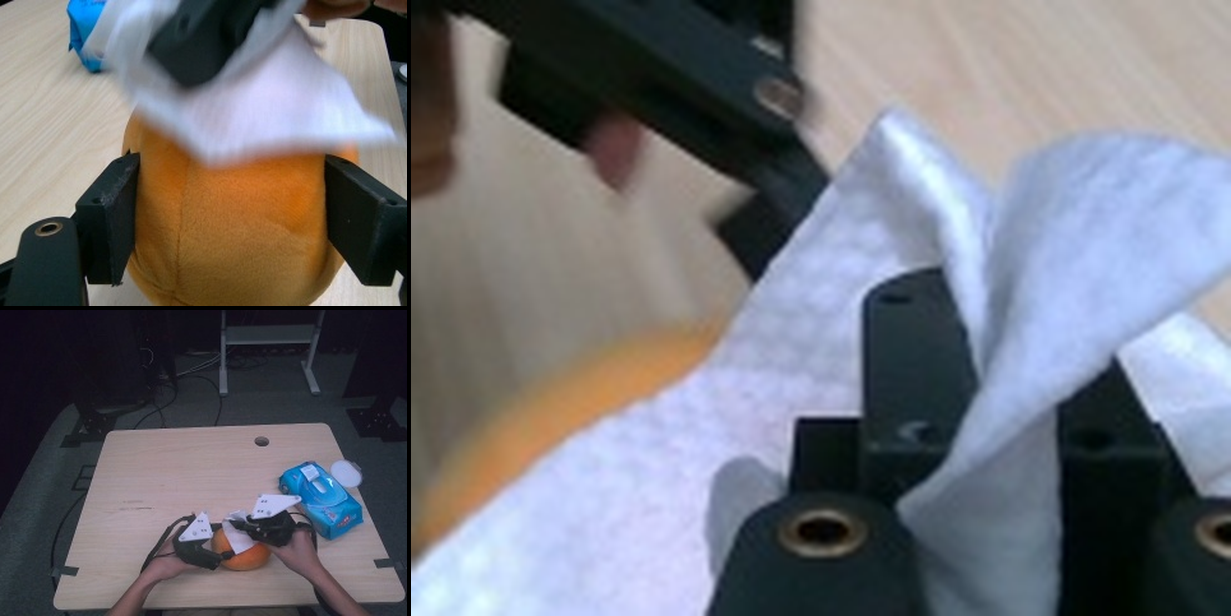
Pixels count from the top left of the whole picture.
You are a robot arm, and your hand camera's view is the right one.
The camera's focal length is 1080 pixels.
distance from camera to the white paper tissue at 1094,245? 3.4 inches
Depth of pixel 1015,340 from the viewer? 3.2 inches
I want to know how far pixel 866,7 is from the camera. 13.5 inches
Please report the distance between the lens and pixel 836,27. 13.2 inches
